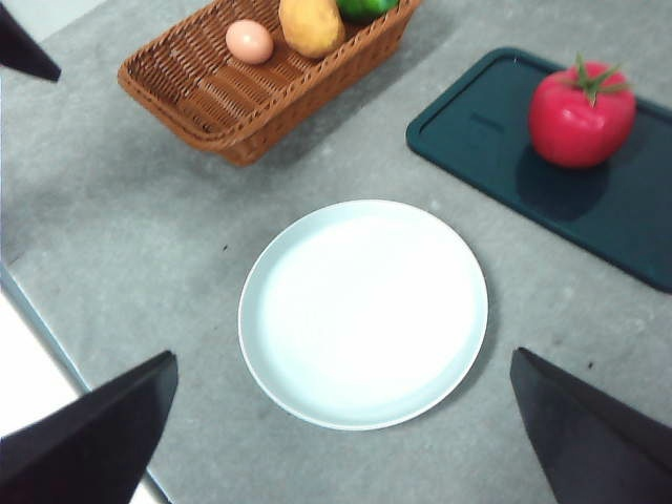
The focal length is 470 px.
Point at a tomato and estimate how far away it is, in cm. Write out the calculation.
Pixel: (580, 117)
Edges: (564, 71), (600, 163)
Span in the image = sqrt((600 - 564)^2 + (163 - 71)^2) = 99 px
Physical span: about 7.7 cm
Distance = focal length * physical span / span in the image = 470 * 7.7 / 99 = 36.6 cm
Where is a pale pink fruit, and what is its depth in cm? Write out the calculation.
Pixel: (249, 43)
Edges: (226, 42), (274, 42)
Span in the image = 274 - 226 = 48 px
Physical span: about 5.2 cm
Distance = focal length * physical span / span in the image = 470 * 5.2 / 48 = 50.9 cm
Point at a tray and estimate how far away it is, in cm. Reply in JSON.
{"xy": [494, 147], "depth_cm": 42.5}
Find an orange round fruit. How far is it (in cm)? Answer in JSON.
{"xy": [312, 23], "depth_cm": 46.0}
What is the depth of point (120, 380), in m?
0.103
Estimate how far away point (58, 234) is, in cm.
46.6
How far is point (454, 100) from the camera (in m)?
0.463
